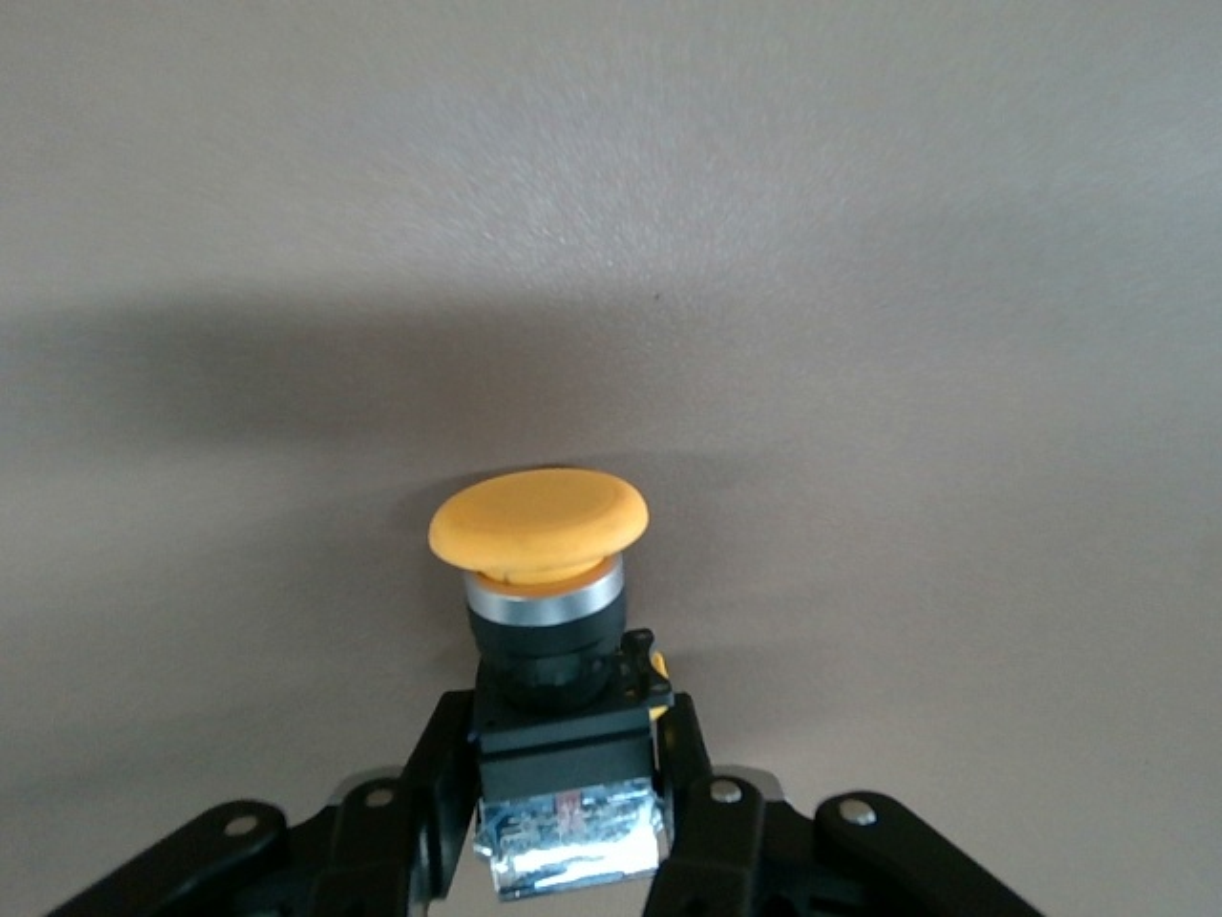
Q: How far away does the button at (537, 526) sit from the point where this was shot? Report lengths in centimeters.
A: 12.8 centimeters
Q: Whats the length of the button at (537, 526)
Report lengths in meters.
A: 0.039 meters
